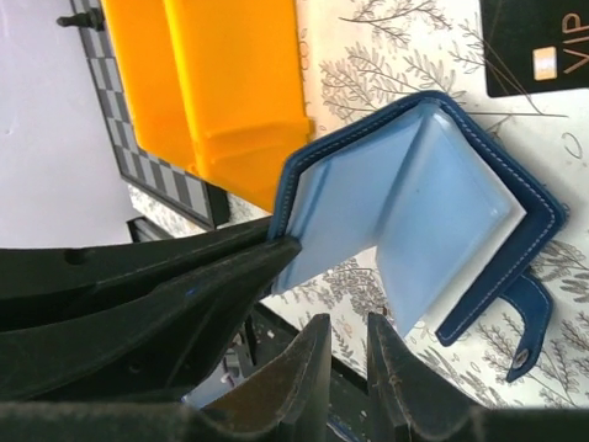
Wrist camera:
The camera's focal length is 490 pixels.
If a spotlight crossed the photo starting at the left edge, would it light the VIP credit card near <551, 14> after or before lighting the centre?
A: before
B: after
B: after
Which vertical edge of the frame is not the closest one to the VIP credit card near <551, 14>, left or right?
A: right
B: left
B: left
